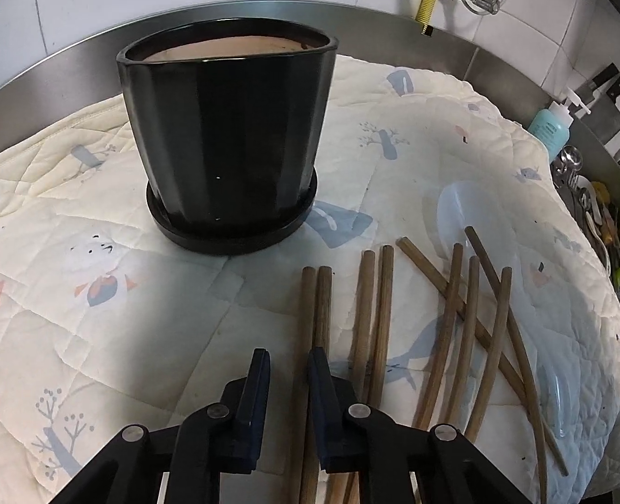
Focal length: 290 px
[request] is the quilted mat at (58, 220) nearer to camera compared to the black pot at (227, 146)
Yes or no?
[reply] no
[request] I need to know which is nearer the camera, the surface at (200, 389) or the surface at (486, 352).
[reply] the surface at (200, 389)
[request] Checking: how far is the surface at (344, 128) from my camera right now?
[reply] ~0.250 m
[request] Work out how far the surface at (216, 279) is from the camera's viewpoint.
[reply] ~0.149 m
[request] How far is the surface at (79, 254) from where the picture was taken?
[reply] ~0.141 m
